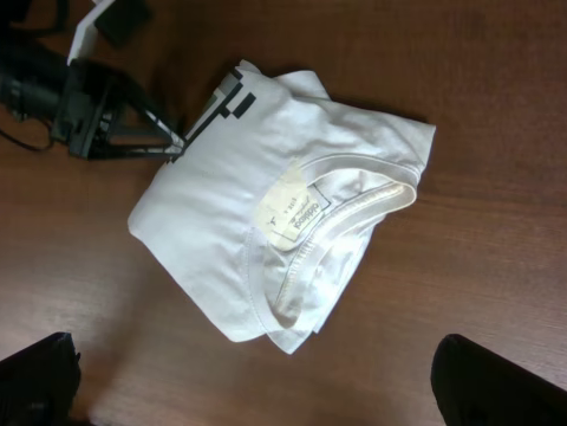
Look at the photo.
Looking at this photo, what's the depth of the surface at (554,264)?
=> 32.9 cm from the camera.
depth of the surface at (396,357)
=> It's about 36.2 cm away.
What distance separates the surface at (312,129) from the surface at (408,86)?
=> I get 9.7 cm.
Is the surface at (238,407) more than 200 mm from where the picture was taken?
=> yes
